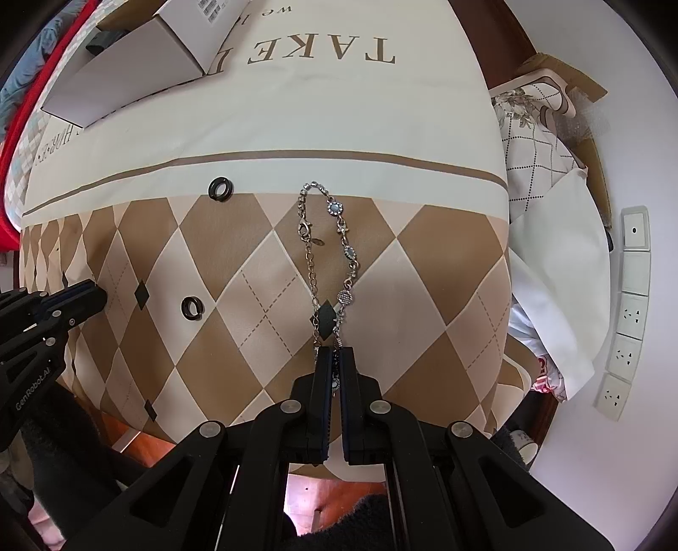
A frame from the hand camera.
### How far away does the spot at column 335, row 101 sit from the point where this was shot?
[A] 1 in
[B] 5 in
[C] 2 in
B

### What is the distance between the camera and the spot at column 294, row 324?
[A] 5 in
[B] 3 in
[C] 9 in
A

### How far is the spot at column 457, row 375 from where the picture was taken?
[A] 5 in
[B] 1 in
[C] 2 in
A

### How far away does the spot at column 470, row 262 sit from the point where this was shot?
[A] 5 in
[B] 7 in
[C] 3 in
[D] 2 in
A

